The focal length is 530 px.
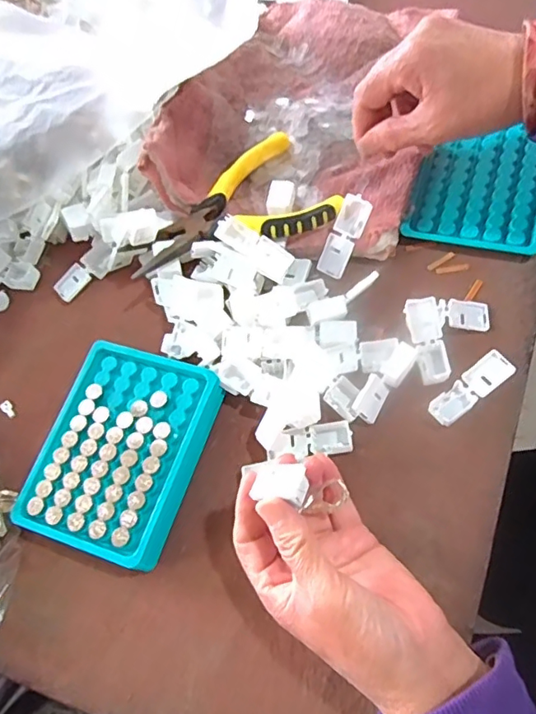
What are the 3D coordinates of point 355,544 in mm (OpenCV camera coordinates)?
(50, 107, 291)

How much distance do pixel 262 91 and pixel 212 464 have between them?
12.65 inches

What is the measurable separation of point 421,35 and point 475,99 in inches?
1.96

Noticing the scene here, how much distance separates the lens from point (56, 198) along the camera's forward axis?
431mm

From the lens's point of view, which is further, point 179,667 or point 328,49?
point 328,49

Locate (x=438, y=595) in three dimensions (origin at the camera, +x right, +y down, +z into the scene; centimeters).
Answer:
(9.8, 13.6, 28.9)

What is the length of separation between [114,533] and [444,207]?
319mm

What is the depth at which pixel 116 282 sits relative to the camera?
433mm

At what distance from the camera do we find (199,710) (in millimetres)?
290

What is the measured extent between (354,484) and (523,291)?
0.578 feet

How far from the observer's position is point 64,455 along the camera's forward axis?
352 millimetres

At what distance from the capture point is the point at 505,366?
0.33 m

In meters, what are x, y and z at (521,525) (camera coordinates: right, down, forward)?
(0.255, 0.169, 0.510)

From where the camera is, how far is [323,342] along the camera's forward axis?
0.36 m

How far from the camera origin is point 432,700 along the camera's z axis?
22.8 centimetres

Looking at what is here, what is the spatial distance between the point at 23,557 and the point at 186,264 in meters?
0.24

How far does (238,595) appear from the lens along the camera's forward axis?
0.31 metres

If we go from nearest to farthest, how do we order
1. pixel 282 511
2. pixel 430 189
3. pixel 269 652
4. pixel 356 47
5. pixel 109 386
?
1. pixel 282 511
2. pixel 269 652
3. pixel 109 386
4. pixel 430 189
5. pixel 356 47

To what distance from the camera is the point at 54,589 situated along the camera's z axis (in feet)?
1.12

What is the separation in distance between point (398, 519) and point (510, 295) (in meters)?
0.17

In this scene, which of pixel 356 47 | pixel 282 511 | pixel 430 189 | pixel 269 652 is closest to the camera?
pixel 282 511

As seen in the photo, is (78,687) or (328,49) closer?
(78,687)

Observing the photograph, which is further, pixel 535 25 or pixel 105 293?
pixel 105 293
